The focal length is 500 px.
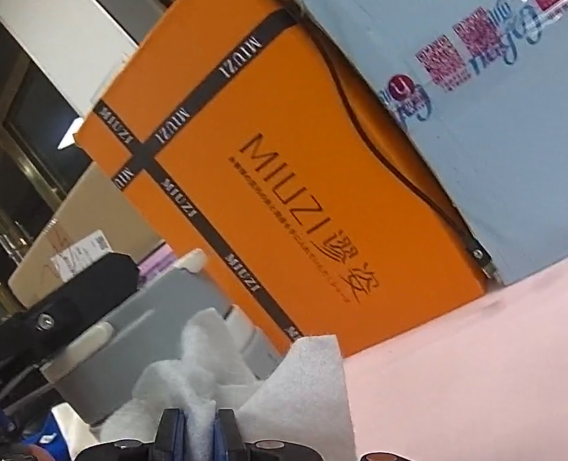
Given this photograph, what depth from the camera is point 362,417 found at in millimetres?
314

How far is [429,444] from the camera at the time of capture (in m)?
0.242

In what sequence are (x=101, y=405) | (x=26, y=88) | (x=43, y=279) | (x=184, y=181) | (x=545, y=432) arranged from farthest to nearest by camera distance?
(x=26, y=88)
(x=43, y=279)
(x=184, y=181)
(x=545, y=432)
(x=101, y=405)

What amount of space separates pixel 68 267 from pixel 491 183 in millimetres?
526

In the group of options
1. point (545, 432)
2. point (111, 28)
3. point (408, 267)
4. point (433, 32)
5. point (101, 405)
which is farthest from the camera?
point (111, 28)

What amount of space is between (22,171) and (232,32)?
11.088ft

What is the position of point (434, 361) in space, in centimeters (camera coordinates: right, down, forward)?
(10.1, 8.2, 31.6)

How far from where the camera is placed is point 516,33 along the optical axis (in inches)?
10.46

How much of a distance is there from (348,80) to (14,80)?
10.432 ft

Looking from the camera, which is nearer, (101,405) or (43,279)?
(101,405)

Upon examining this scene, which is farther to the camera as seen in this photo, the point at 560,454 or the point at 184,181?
the point at 184,181

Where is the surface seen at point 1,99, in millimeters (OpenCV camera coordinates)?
(-1835, -943, 2960)

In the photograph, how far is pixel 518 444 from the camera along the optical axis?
197mm

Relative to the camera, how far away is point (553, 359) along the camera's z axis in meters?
0.230

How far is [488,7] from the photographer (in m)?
0.266

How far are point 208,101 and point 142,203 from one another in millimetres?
115

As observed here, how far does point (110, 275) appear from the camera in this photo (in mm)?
180

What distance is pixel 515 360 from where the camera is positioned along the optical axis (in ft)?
0.831

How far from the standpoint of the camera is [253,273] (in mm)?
411

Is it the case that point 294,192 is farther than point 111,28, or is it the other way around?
point 111,28

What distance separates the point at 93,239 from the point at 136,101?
0.254 meters

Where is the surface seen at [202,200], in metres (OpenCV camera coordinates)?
(-0.064, -0.024, 0.398)

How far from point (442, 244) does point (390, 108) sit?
0.098 meters
